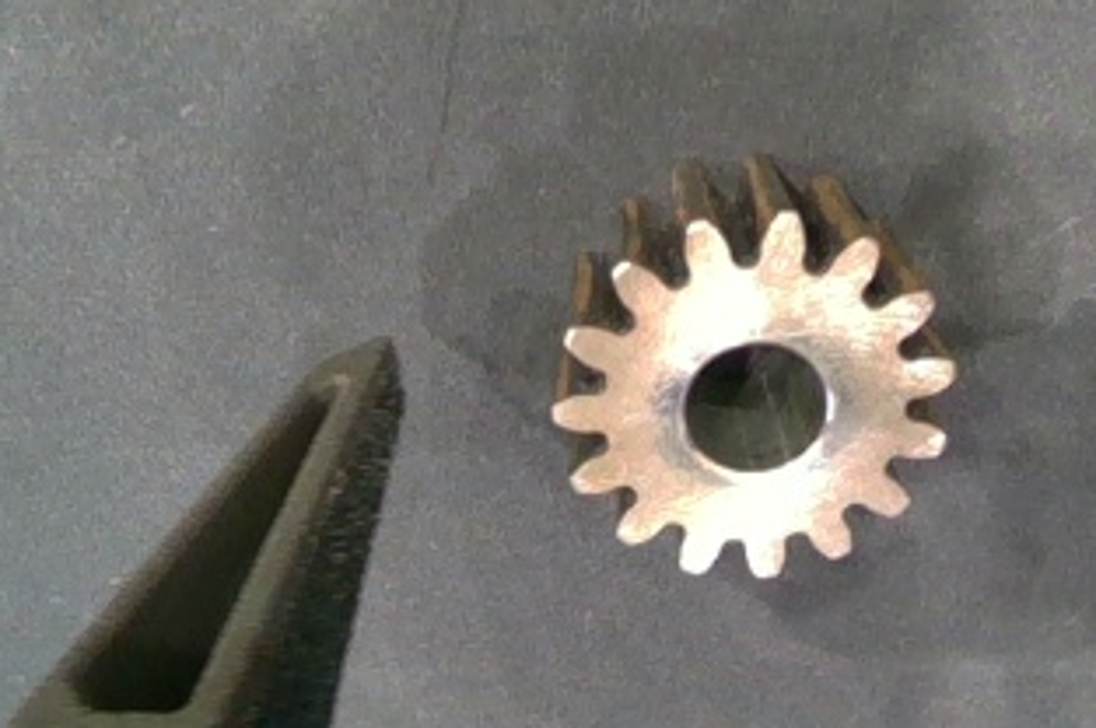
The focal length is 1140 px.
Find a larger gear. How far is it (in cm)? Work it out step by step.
Pixel: (761, 302)
Edge pixels: (564, 342), (935, 395)
Span in the image = sqrt((935 - 564)^2 + (395 - 342)^2) = 375 px
True span: about 3.9 cm
Distance = focal length * true span / span in the image = 1140 * 3.9 / 375 = 11.9 cm
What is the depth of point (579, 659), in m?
0.165
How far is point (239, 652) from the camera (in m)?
0.080
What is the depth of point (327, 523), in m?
0.098
